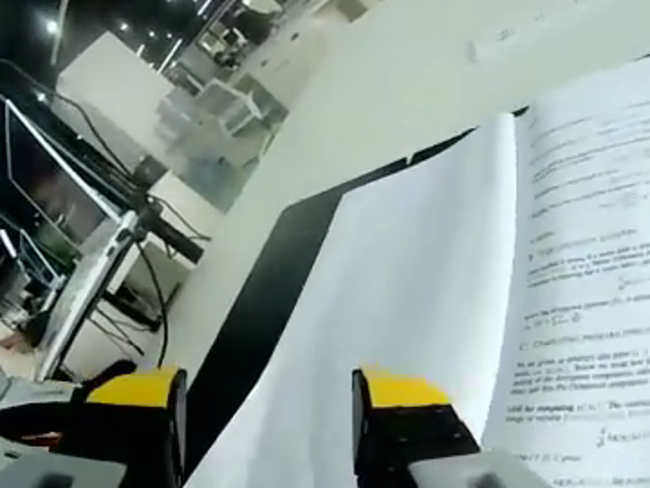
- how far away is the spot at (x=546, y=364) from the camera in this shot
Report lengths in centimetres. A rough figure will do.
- approximately 13 centimetres
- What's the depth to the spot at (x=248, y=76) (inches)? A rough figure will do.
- approximately 113 inches
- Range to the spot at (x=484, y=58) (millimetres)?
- approximately 319 millimetres
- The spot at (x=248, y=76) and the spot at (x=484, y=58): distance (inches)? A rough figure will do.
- approximately 115 inches
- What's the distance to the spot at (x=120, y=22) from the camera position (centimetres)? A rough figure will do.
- approximately 385 centimetres
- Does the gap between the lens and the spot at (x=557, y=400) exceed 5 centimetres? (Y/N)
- Y
